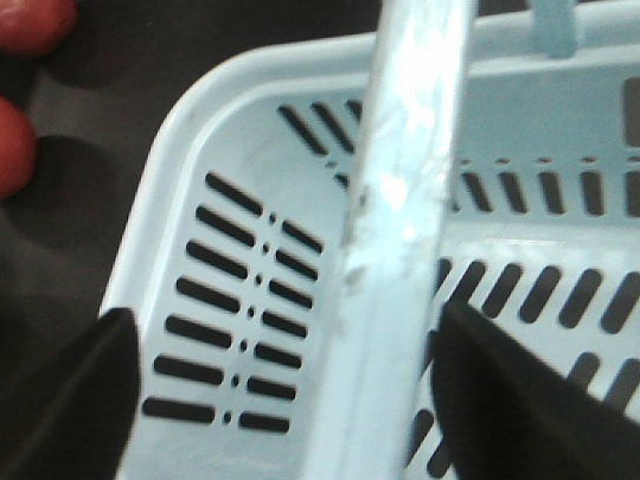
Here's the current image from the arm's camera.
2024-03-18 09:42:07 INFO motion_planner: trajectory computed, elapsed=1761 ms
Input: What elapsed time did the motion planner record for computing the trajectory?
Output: The motion planner recorded an elapsed time of 1761 ms.
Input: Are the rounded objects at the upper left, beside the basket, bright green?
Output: No, the rounded objects at the upper left are red.
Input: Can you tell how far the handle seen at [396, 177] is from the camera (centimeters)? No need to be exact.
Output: ~10 cm
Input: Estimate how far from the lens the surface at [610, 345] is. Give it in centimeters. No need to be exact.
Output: ~28 cm
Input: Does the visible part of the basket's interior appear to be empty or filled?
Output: Empty
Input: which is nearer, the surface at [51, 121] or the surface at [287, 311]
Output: the surface at [287, 311]
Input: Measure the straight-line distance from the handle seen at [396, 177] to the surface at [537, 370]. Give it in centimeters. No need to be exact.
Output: ~4 cm
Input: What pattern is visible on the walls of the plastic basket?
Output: Rows of elongated slots
